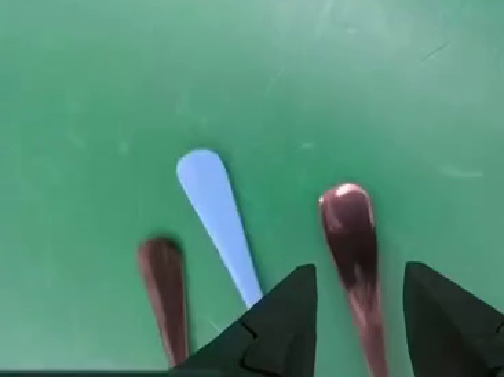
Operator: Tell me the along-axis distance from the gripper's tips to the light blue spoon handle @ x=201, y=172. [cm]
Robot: Approx. 8 cm.
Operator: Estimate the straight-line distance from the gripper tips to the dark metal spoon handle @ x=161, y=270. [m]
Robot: roughly 0.11 m
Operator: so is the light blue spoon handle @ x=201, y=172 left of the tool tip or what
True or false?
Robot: true
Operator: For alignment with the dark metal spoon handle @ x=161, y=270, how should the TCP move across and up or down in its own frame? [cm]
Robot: Left by 7 cm and down by 3 cm.
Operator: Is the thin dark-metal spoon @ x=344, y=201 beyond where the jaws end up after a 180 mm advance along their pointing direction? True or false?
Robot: false
